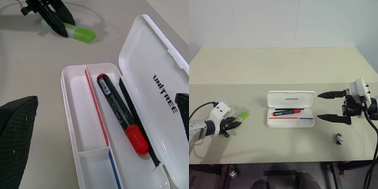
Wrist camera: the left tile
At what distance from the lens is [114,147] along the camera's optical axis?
246mm

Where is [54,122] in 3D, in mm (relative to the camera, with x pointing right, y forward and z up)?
(-52, 267, -37)

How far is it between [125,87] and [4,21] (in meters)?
0.284

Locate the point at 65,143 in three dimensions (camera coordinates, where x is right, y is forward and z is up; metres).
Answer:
(-0.035, 0.250, -0.059)

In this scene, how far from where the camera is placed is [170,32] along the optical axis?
0.435 metres

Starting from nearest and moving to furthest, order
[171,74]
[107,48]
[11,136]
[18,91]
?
[11,136]
[171,74]
[18,91]
[107,48]

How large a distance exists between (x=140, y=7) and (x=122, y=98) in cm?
30.5

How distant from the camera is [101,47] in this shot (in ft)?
1.234

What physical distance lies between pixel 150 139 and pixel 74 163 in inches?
3.64

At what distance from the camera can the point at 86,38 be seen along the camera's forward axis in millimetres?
371

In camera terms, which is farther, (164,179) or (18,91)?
(18,91)

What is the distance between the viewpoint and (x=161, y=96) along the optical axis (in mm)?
234

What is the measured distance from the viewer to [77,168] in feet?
0.742

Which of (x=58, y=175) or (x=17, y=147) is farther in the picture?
(x=58, y=175)

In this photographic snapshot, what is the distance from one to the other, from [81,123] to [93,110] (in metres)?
0.023

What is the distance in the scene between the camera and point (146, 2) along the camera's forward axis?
20.29 inches

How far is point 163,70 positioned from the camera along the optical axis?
22.8 centimetres

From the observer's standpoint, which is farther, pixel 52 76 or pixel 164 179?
pixel 52 76

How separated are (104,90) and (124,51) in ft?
0.223

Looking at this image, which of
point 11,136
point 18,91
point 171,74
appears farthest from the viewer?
point 18,91

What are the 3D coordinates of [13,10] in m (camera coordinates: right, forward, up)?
(-0.174, 0.428, 0.182)

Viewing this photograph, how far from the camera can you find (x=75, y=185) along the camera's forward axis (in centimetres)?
22.0

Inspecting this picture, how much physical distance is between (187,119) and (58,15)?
346mm
